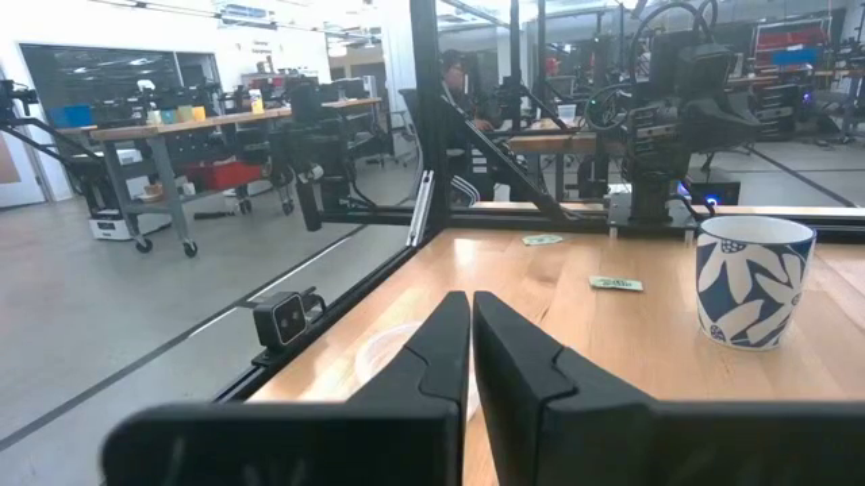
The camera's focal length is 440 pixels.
Operator: if the hand moves 10 cm straight ahead, does it still fall short of the blue-and-white mug at pixel column 754, row 249
Robot: yes
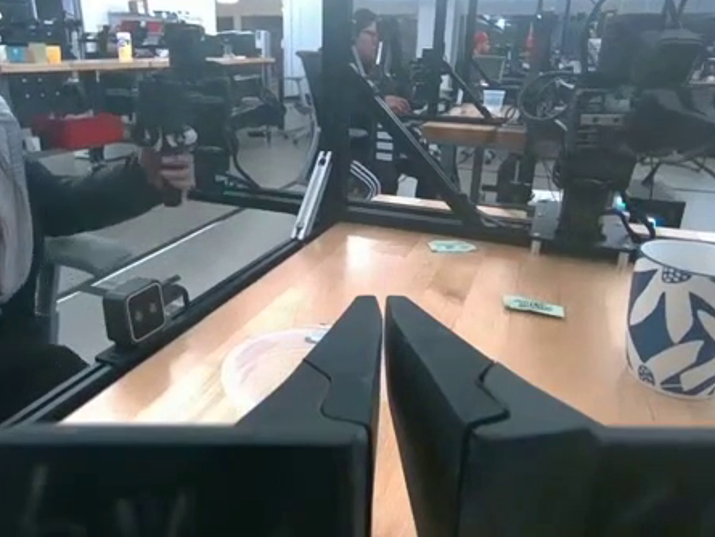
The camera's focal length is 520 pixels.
Operator: if the hand moves 46 cm straight ahead, does it still fall short of the blue-and-white mug at pixel column 701, row 282
Robot: no
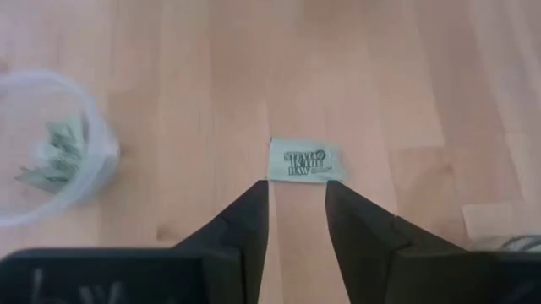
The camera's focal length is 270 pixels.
Operator: if the hand moves 22 cm straight ahead, does it still fall short of the green-and-white Stevia sachet at pixel column 303, row 160
Robot: no
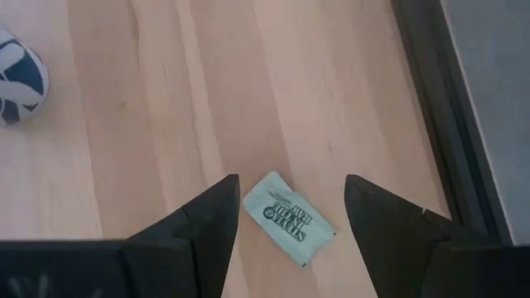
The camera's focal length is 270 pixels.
Operator: if the hand moves 9 cm straight ahead, does it still fall short of the green-and-white paper sachet at pixel column 278, row 208
Robot: no
